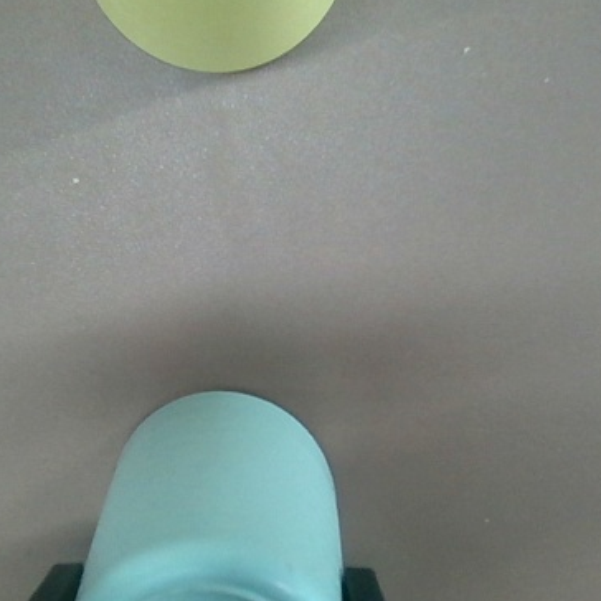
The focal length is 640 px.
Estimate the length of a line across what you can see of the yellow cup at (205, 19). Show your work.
True span ≈ 5.7 cm
Opposite edges: (111, 19), (321, 19)
Apparent span = 321 - 111 = 210 px
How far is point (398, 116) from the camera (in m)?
0.18
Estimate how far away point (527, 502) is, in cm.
20.5
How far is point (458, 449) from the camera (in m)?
0.20
